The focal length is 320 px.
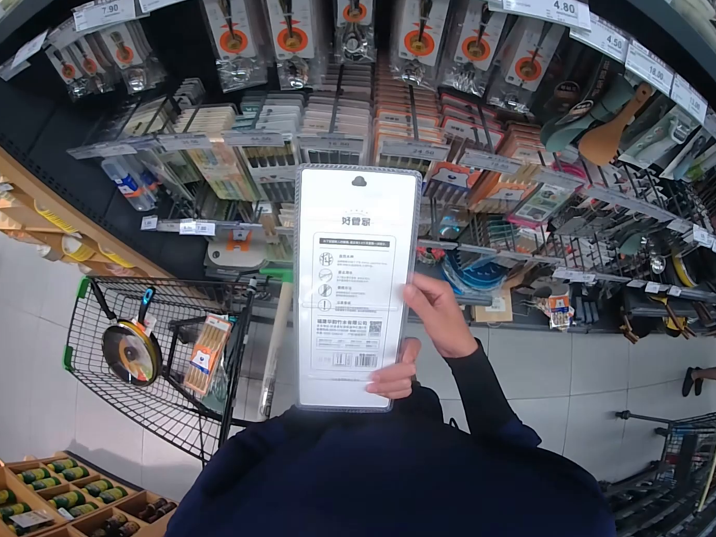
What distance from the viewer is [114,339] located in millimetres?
992

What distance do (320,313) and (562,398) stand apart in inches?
76.89

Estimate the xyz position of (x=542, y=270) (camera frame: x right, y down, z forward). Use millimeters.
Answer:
(860, 7, 1314)

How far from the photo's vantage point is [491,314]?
4.867 ft

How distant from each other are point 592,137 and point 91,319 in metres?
1.592

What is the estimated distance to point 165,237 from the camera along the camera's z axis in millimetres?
934

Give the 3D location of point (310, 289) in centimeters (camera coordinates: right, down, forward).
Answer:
(-5.3, 2.4, 35.5)

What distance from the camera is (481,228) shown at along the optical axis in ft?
3.168

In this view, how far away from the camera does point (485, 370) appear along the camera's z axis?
0.389m

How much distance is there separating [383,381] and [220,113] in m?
0.544

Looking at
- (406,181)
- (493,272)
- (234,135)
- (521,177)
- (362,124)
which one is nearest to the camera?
(406,181)

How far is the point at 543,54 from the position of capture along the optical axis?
1.125ft

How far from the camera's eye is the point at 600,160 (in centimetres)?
46.8

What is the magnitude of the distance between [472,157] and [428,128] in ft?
0.474

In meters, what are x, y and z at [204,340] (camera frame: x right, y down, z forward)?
(-0.588, 0.279, 1.111)

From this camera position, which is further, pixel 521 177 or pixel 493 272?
pixel 493 272

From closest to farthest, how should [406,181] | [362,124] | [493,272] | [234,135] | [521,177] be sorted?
1. [406,181]
2. [234,135]
3. [362,124]
4. [521,177]
5. [493,272]

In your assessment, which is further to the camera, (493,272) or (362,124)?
(493,272)

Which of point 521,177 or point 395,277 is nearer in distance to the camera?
point 395,277

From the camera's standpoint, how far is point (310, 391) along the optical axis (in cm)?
39.3

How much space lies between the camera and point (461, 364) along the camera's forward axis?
396mm

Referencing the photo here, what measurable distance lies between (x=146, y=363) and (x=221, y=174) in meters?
0.828

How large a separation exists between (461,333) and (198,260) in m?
1.164
